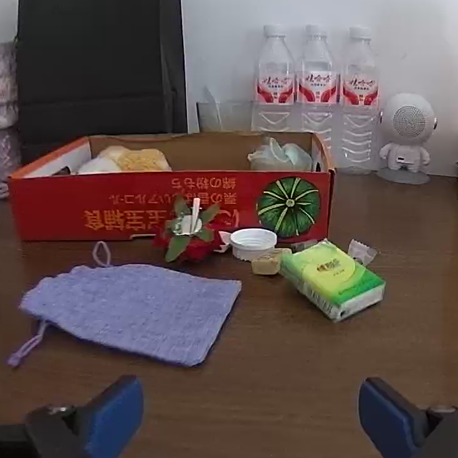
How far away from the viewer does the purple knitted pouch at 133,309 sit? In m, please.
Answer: 0.318 m.
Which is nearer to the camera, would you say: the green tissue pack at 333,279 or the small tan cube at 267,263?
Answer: The green tissue pack.
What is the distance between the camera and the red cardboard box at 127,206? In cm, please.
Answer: 42.7 cm.
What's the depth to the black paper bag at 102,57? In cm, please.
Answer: 58.5 cm.
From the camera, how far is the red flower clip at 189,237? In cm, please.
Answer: 38.4 cm.
